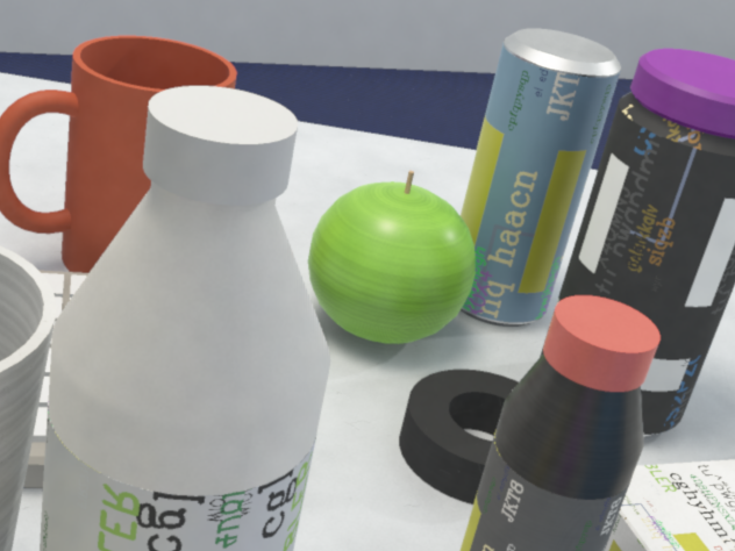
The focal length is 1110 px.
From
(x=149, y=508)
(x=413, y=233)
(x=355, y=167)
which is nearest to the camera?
(x=149, y=508)

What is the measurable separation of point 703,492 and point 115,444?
24.8 centimetres

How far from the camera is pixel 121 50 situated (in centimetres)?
50.7

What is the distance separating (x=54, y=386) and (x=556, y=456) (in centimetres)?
14.5

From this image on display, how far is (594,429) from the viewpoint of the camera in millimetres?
311

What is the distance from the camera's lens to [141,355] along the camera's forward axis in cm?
22.0

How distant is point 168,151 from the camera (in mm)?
213

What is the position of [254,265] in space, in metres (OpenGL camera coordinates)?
(-0.023, 0.002, -0.224)

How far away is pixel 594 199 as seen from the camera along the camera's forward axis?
17.57 inches

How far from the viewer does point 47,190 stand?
0.57 meters

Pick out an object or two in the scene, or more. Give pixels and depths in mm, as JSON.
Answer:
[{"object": "bottle", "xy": [188, 359], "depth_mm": 220}, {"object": "can", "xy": [533, 169], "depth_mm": 494}, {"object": "jar", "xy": [680, 206], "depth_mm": 416}]

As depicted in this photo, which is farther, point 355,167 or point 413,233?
point 355,167

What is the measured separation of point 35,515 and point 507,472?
0.521 ft

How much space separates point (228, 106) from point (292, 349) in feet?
0.17

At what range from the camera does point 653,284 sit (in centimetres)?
43.2

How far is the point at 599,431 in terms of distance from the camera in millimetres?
311

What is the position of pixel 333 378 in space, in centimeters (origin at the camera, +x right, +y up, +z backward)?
(-1.5, -4.4, -47.1)

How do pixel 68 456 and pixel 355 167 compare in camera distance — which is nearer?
pixel 68 456
